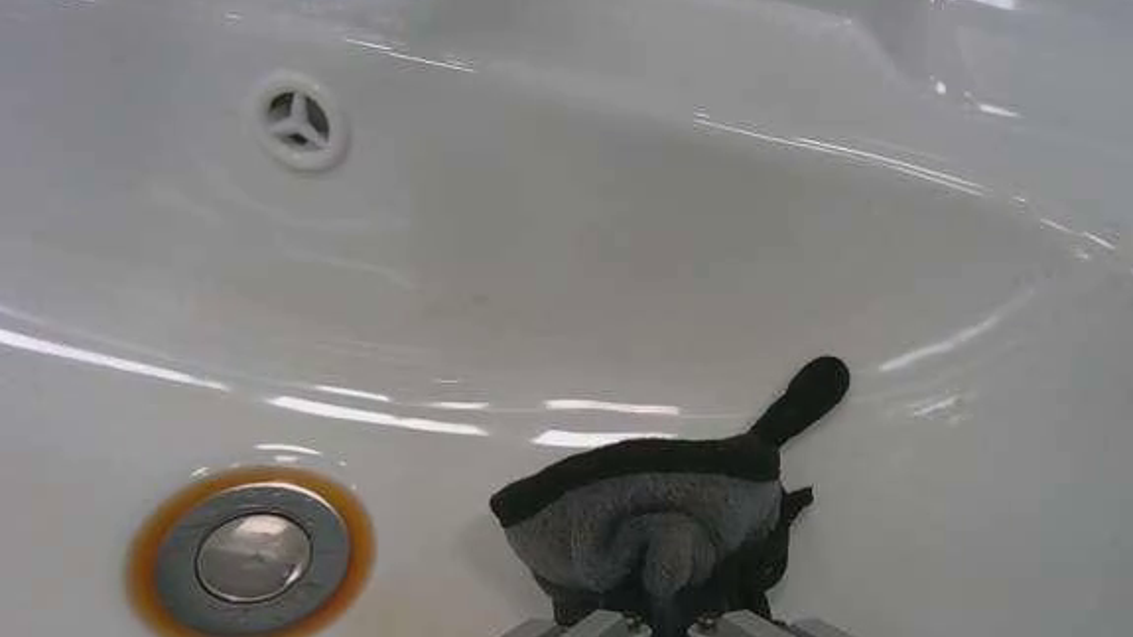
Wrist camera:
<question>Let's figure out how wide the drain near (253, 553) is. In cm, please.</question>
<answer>6.0 cm</answer>
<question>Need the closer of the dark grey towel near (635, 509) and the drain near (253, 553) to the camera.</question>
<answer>the dark grey towel</answer>
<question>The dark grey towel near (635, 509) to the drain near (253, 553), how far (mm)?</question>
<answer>137 mm</answer>
